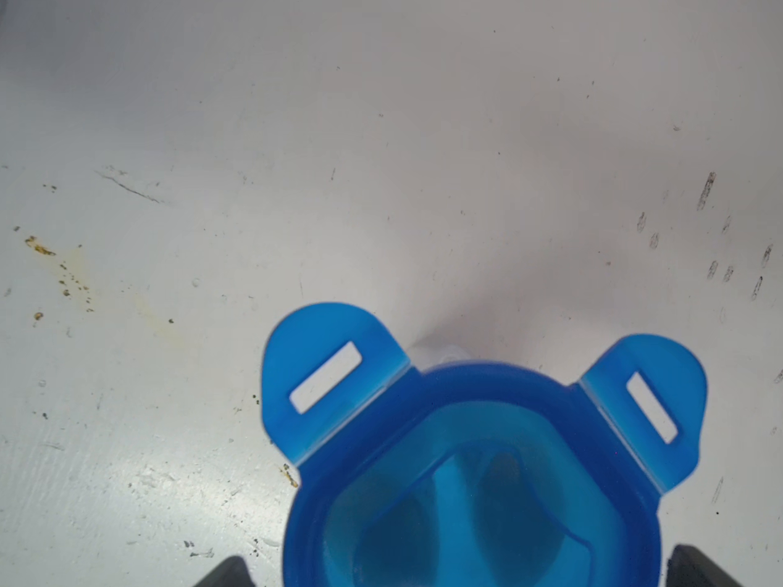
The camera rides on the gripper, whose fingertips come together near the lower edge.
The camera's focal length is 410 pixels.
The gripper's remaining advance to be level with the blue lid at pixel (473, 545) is 0.3 in.
